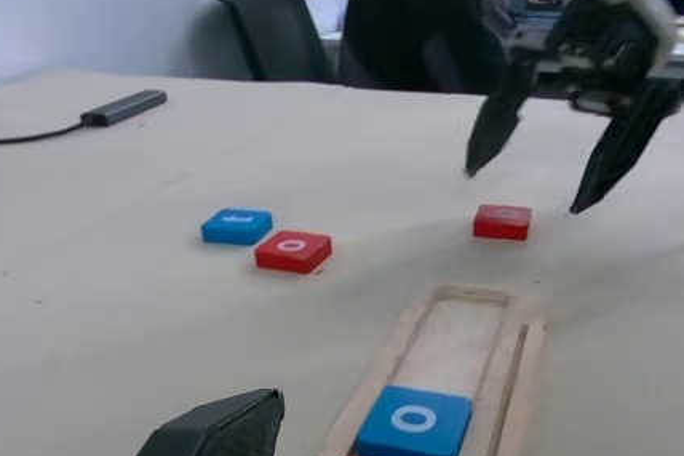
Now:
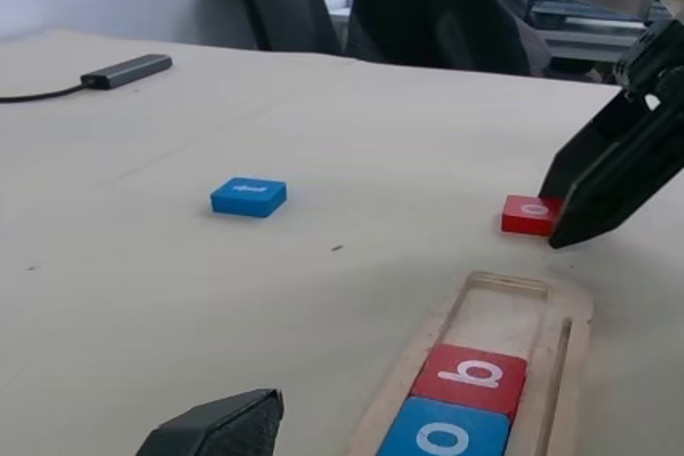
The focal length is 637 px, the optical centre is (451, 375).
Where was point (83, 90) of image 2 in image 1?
[82, 128]
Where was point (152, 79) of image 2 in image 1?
[148, 114]
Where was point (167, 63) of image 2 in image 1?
[161, 98]
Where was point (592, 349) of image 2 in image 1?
[553, 352]
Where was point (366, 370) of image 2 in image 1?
[346, 378]
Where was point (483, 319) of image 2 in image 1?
[448, 328]
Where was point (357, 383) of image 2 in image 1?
[337, 390]
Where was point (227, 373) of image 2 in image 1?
[219, 385]
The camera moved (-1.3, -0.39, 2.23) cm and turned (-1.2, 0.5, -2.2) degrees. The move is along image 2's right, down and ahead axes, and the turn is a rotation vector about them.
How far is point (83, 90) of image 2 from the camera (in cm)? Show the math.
Match in image 1: (82, 128)
Lens distortion: small
Corrected for the turn = (82, 128) rotated by (1.2, -0.5, 2.2) degrees = (81, 97)
Parallax in y = 97 - 90 = 7 px, too small to triangulate
Depth by eye: about 53.6 cm
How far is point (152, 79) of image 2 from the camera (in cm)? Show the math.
Match in image 1: (148, 114)
Lens distortion: small
Corrected for the turn = (148, 114) rotated by (1.2, -0.5, 2.2) degrees = (149, 85)
Parallax in y = 85 - 79 = 6 px, too small to triangulate
Depth by eye: about 58.5 cm
